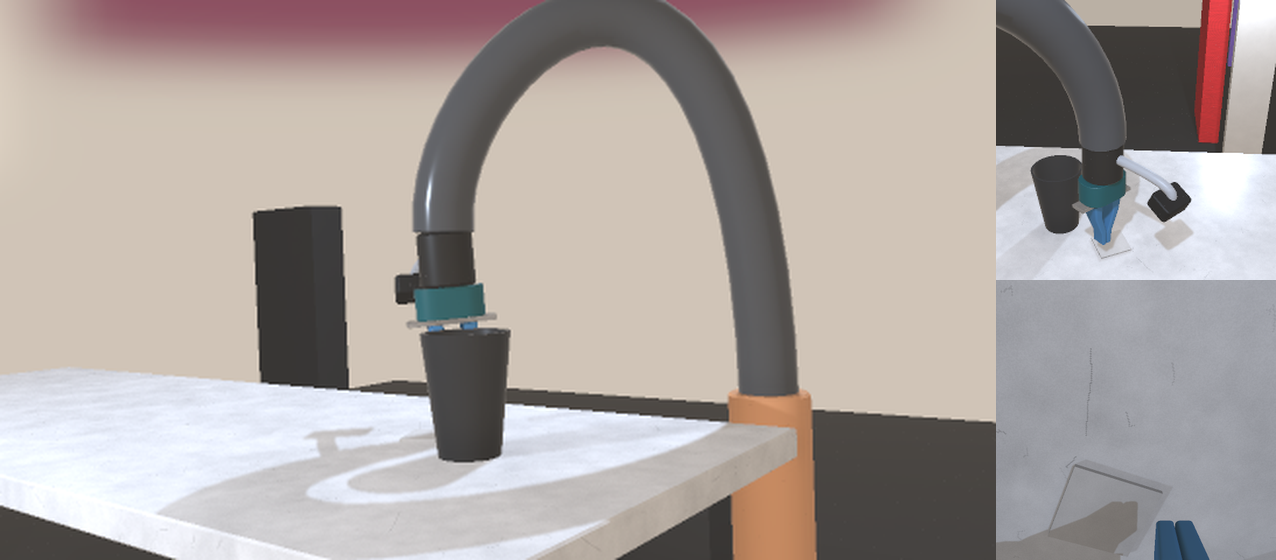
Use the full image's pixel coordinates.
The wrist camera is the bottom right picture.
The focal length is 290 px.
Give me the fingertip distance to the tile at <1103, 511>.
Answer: 5.0 cm in a straight line.
